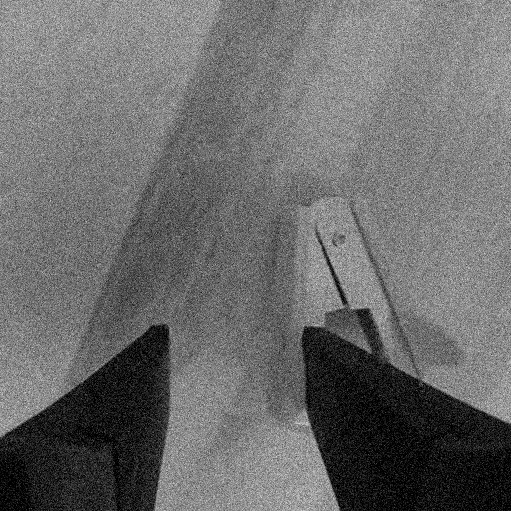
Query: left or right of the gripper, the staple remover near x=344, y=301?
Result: I'm going with right.
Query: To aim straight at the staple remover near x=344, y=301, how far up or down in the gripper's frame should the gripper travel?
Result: Go 0.8 centimetres up.
